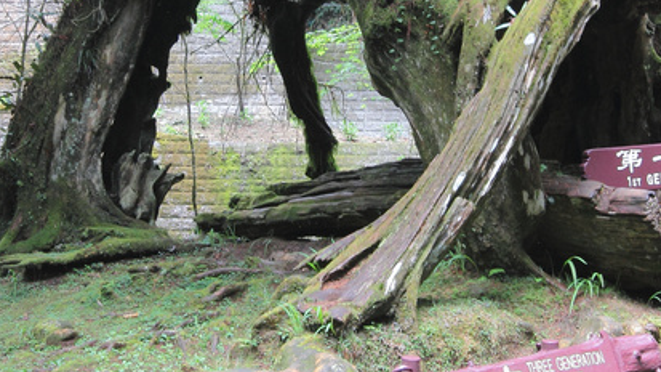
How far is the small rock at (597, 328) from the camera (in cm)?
366.0
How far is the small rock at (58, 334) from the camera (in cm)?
441.0
